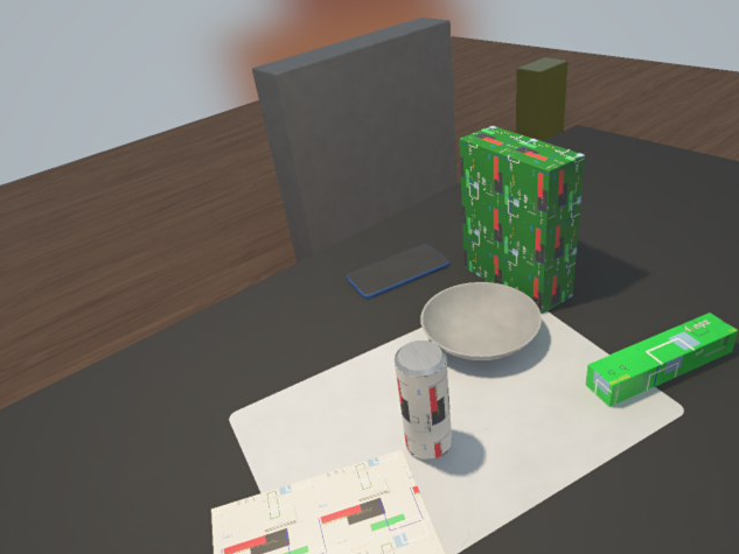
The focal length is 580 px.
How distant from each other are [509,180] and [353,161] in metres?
1.802

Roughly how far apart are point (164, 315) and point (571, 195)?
86.78 inches

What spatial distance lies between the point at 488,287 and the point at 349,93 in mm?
1730

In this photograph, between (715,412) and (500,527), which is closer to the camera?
(500,527)

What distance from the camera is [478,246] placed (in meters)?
0.884

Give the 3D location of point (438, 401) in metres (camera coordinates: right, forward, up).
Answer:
(0.070, 0.590, -0.127)

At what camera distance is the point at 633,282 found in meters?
0.854

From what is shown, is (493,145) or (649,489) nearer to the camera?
(649,489)

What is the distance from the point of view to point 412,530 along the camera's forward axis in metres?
0.512

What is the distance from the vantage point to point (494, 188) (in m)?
0.796

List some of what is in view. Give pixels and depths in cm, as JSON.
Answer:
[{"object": "phone", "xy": [397, 271], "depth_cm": 94.3}, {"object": "bowl", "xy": [481, 320], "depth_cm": 82.0}, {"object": "box", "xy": [660, 358], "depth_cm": 67.3}]

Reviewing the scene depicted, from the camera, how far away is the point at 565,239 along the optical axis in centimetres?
77.5

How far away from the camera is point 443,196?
1.160 meters

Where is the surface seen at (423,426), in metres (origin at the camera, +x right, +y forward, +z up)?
(0.056, 0.605, -0.156)

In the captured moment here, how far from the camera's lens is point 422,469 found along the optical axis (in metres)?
0.630

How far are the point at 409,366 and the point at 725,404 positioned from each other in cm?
37.5

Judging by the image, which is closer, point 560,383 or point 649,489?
point 649,489

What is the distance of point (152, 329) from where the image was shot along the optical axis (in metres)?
2.507
